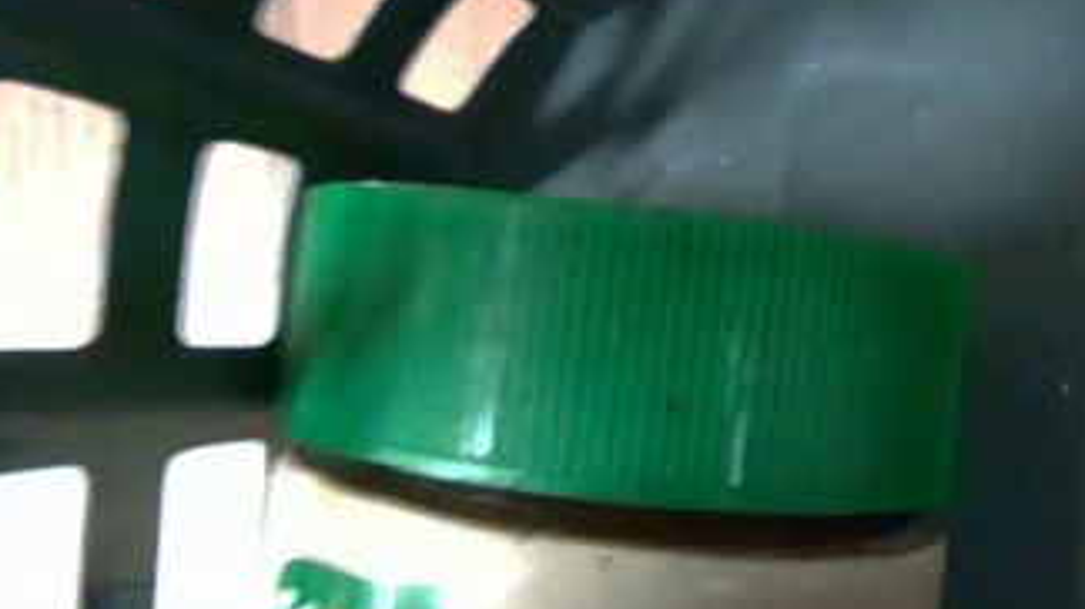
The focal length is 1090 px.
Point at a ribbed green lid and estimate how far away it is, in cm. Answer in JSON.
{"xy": [557, 349], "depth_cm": 8.1}
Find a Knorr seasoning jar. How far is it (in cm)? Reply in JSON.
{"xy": [617, 403], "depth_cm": 8.1}
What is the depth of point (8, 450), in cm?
8.3
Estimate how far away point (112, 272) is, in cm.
9.0
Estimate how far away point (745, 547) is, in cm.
8.3
